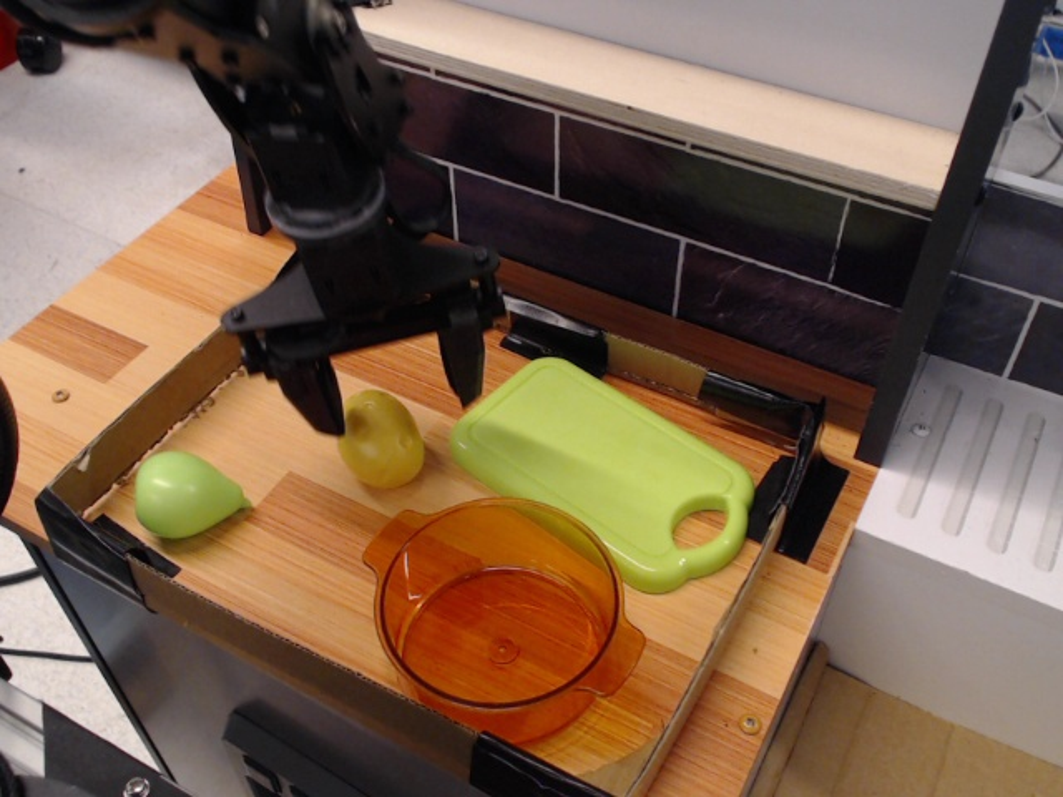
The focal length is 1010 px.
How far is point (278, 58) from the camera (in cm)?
27.5
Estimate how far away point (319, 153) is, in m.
0.311
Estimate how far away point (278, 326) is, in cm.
38.0
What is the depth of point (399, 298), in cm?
36.9
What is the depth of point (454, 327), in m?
0.382
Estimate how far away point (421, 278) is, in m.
0.372
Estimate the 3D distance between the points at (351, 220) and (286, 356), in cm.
7.2
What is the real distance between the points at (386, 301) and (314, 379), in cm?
5.2
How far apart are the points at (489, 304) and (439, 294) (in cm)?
2.1
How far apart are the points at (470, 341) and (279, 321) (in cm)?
7.2
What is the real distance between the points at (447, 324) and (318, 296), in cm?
5.0
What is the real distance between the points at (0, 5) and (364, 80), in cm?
10.7
